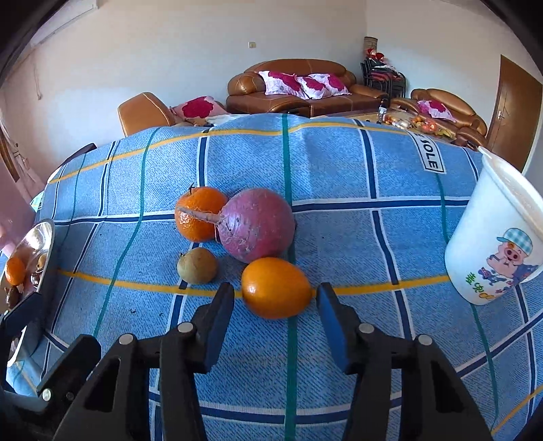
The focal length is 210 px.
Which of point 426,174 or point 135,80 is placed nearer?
point 426,174

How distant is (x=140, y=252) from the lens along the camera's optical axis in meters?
0.163

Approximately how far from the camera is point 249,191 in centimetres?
13.0

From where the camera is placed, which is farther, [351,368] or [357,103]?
[357,103]

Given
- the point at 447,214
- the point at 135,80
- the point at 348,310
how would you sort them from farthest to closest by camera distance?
the point at 135,80
the point at 447,214
the point at 348,310

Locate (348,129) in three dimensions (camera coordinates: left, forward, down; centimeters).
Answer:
(-7.1, 17.2, -10.0)

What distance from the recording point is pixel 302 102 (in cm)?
168.1

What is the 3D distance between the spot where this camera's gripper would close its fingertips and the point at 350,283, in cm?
5.2

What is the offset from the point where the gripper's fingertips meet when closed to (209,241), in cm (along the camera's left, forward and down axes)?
(5.3, 3.5, -3.0)

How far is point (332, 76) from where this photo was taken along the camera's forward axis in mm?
2077

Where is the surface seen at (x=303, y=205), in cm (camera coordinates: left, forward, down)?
(-2.5, 17.5, -2.4)

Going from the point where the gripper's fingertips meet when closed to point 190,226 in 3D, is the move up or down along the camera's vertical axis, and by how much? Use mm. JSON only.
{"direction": "up", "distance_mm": 42}

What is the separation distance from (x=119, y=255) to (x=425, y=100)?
3480 mm

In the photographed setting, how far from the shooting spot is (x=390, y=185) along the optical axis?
166 millimetres

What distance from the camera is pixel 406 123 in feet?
3.995

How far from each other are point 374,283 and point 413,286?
0.033 m

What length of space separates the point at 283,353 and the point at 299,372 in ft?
0.049

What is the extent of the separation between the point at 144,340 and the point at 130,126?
1.230m

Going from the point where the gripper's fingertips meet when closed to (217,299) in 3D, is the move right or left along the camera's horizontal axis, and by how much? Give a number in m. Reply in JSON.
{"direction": "left", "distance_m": 0.029}

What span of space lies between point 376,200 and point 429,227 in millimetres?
62

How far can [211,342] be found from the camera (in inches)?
2.86

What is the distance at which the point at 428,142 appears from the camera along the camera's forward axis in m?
0.165

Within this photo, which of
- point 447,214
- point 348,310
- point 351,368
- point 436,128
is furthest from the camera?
point 436,128

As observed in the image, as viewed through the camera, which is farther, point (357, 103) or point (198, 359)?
point (357, 103)

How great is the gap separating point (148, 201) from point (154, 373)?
0.166 m

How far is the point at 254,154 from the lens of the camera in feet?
0.576

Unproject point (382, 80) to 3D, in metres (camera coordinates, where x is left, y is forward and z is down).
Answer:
(-1.738, 2.321, -2.450)
